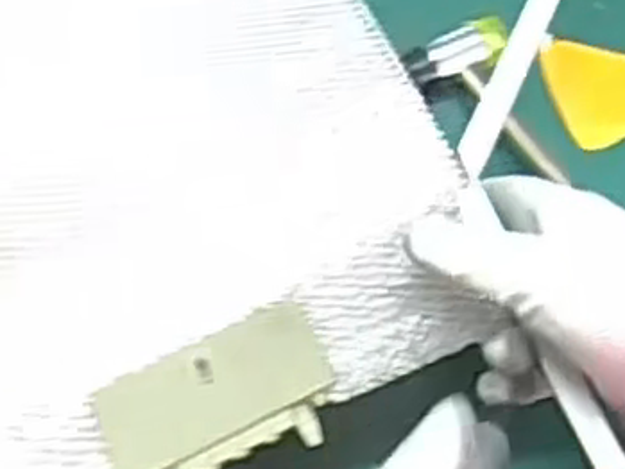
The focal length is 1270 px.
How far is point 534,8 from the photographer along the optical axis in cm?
53.7

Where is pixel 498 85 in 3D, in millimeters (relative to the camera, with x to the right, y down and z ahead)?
(79, -63, 531)

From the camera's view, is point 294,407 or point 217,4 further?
point 217,4

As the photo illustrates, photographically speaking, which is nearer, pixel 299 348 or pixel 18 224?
pixel 299 348

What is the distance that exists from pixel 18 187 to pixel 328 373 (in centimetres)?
16.7

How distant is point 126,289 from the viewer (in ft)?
1.728

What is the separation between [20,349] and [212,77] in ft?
0.483

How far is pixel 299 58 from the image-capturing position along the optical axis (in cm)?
57.1

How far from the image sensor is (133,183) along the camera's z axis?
0.555 m

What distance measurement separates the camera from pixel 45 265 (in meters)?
0.538

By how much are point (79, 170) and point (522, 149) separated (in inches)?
7.86

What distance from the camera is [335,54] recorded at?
56.5cm

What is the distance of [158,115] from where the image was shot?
1.876 feet

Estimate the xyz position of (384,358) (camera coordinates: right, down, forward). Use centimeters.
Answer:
(2.8, 4.7, 48.9)

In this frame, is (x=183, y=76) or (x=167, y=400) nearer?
(x=167, y=400)

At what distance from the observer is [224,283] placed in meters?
0.517

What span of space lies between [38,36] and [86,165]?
3.45 inches

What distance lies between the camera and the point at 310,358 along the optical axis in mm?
490

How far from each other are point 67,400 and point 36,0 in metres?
0.220

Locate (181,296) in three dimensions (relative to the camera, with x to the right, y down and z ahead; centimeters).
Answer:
(-5.2, 2.4, 51.9)

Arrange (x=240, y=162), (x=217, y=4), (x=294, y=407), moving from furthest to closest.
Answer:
1. (x=217, y=4)
2. (x=240, y=162)
3. (x=294, y=407)

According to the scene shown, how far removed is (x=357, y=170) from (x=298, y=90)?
0.053 meters

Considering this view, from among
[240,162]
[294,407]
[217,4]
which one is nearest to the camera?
[294,407]
